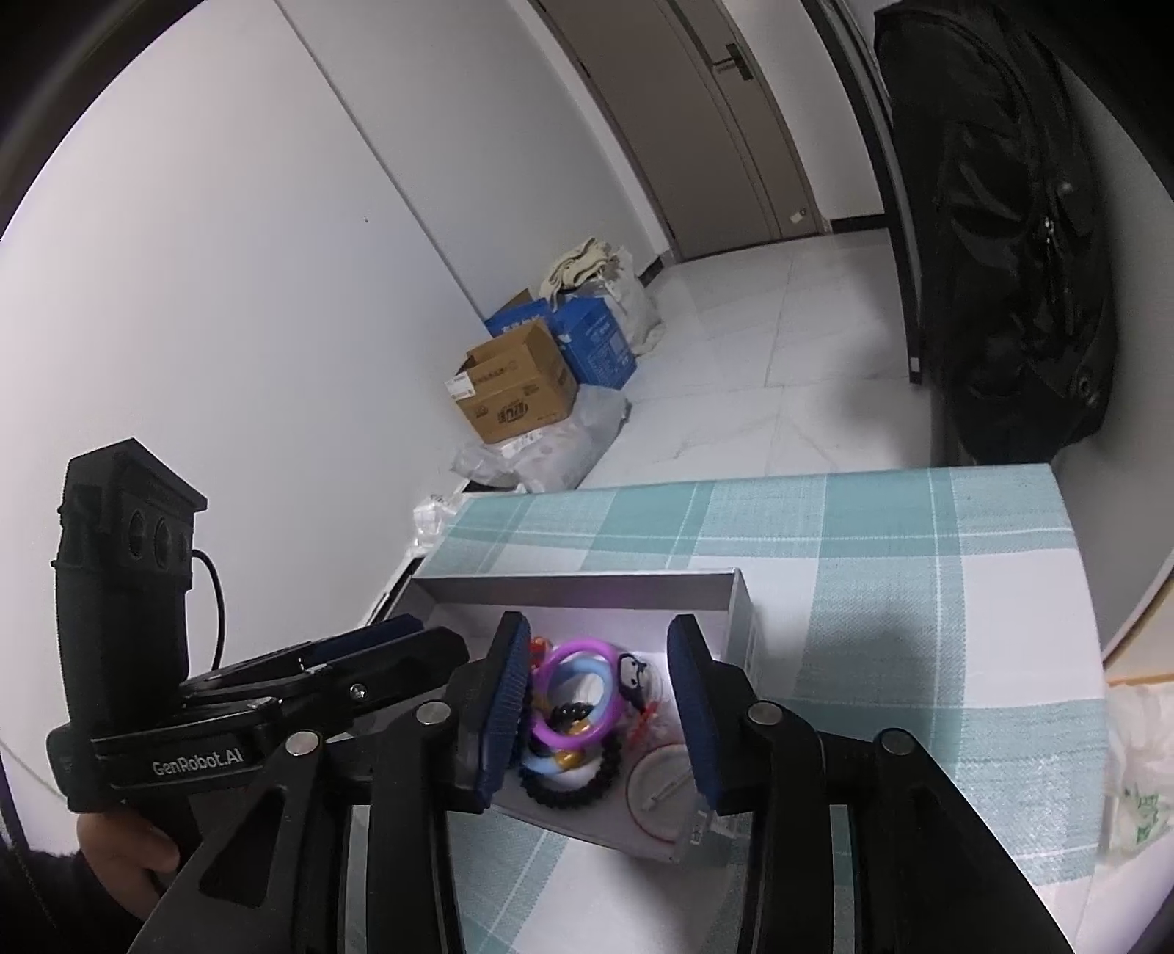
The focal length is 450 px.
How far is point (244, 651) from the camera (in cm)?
71.7
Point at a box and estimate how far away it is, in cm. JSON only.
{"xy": [515, 385], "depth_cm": 106.7}
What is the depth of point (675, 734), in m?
0.164
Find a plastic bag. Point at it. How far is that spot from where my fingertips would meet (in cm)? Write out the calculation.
Where the fingertips would meet: pixel (602, 633), depth ≈ 12.9 cm
Plastic bag: pixel (548, 459), depth ≈ 105.0 cm
Forward = object depth - fingertip depth = 105.0 - 12.9 = 92.1 cm
Right of the fingertips ≈ -11.9 cm
Down from the fingertips ≈ -15.3 cm
Total distance = √(forward² + right² + down²) = √(92.1² + (-11.9)² + (-15.3)²) = 94.1 cm
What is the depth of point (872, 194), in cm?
146.0
